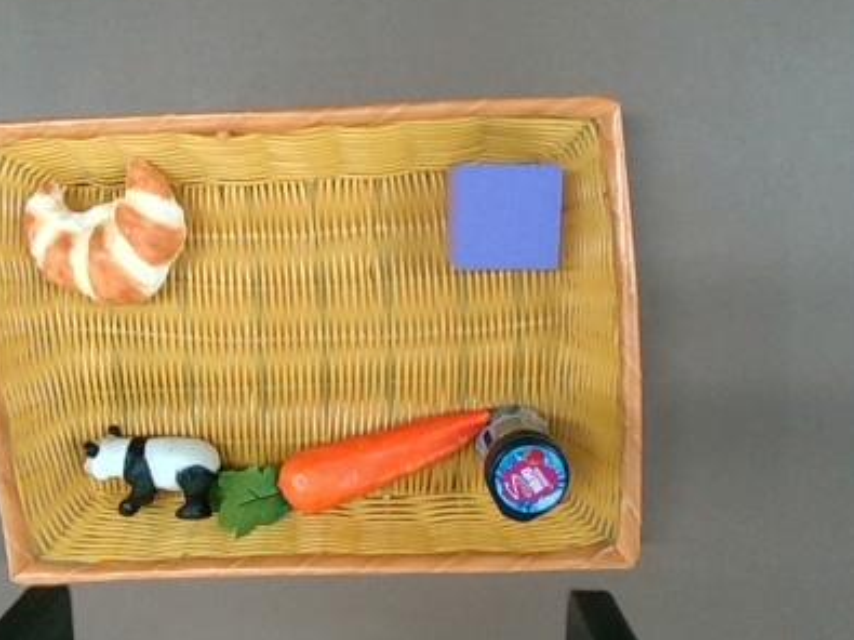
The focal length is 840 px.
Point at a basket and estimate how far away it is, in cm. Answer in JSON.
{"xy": [314, 318], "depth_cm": 56.0}
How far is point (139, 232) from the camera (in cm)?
50.9
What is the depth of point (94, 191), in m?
0.550
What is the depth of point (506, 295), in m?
0.553
